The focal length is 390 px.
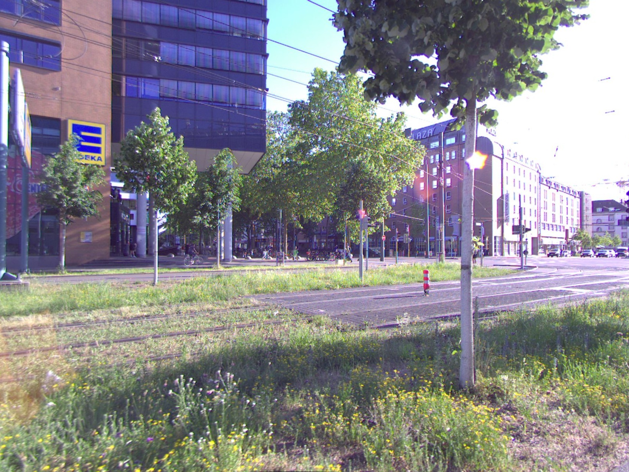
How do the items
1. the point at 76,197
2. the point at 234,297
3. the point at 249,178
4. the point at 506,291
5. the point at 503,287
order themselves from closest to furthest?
1. the point at 234,297
2. the point at 506,291
3. the point at 503,287
4. the point at 76,197
5. the point at 249,178

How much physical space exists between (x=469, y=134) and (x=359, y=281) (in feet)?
41.5

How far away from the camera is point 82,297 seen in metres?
10.4

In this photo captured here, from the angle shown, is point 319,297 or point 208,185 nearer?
point 319,297

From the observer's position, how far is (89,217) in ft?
92.9

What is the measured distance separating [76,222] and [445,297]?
1060 inches

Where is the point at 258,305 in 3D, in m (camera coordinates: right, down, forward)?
(-1.49, 1.78, 10.21)

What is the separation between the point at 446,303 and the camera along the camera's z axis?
1072cm

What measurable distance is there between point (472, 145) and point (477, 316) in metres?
5.85

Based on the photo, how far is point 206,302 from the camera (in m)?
10.7

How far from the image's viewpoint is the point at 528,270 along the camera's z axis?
24409mm

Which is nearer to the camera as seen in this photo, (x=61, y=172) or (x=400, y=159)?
(x=61, y=172)

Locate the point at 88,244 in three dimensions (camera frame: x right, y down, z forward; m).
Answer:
(-16.96, 0.57, 28.29)

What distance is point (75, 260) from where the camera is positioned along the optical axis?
2779 centimetres

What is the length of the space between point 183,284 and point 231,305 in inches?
121

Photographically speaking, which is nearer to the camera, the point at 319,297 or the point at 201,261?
the point at 319,297

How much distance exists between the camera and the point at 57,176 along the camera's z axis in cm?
2098

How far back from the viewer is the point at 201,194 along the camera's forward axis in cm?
2632

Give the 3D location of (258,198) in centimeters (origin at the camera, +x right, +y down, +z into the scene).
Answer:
(-774, -491, 5260)

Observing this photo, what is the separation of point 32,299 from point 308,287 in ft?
27.6

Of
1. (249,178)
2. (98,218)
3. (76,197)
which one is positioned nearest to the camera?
(76,197)

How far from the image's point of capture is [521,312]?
781 centimetres

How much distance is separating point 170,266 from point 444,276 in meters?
17.6
